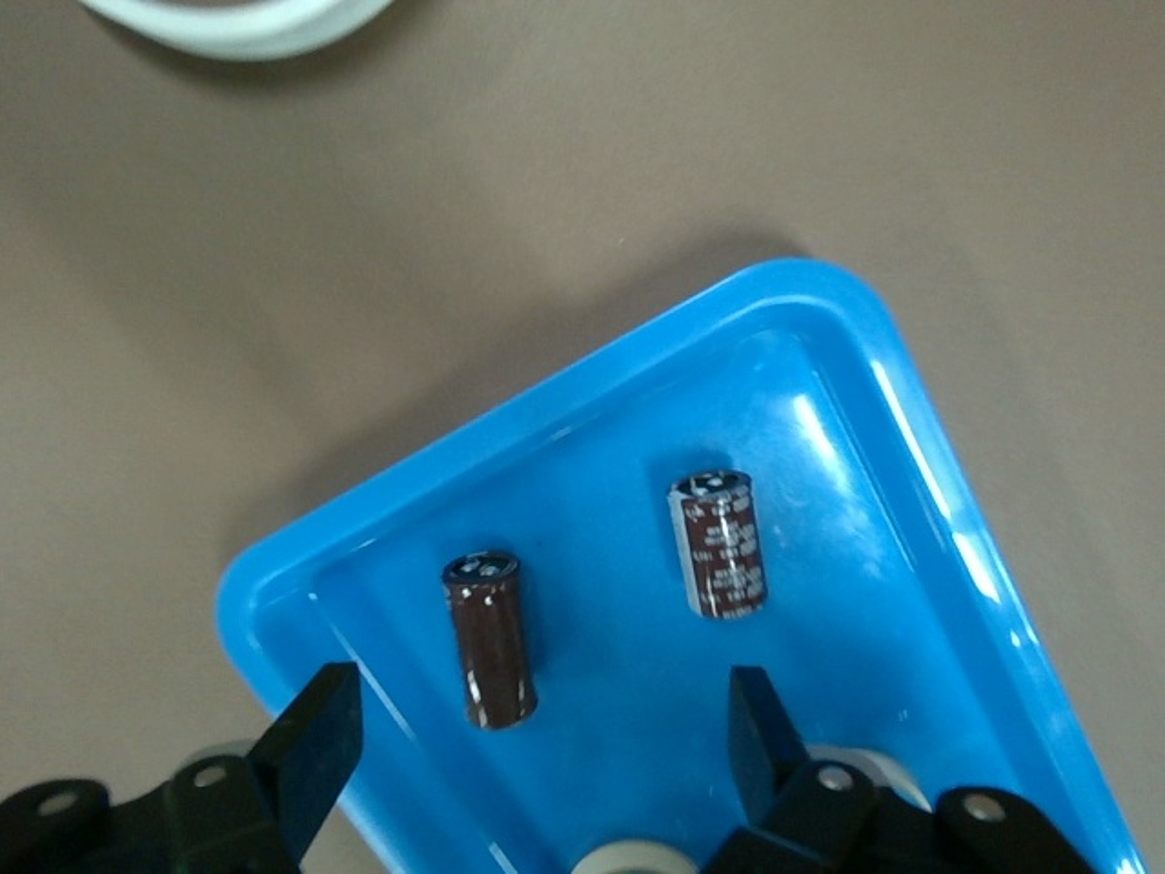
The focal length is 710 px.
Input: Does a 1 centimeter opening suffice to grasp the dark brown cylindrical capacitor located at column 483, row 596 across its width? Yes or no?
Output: No.
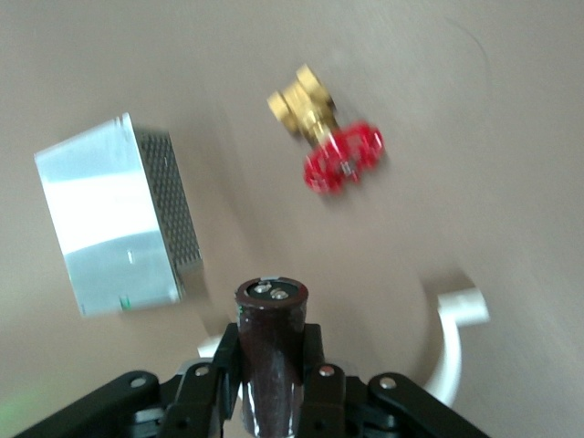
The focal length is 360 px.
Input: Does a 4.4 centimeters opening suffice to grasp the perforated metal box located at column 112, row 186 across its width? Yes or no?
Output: No.
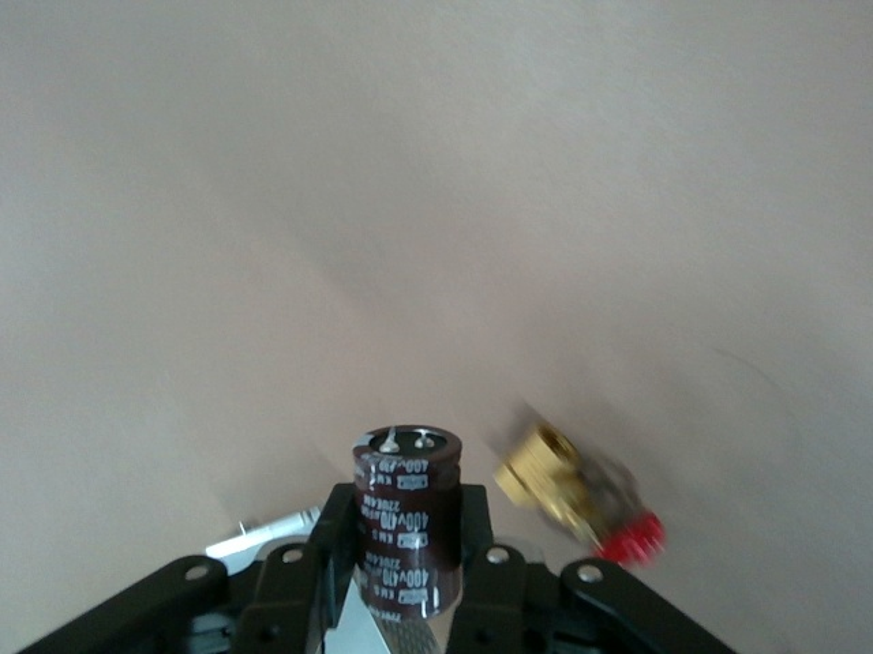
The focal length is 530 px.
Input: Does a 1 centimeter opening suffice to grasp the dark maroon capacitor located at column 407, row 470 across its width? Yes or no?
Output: No.
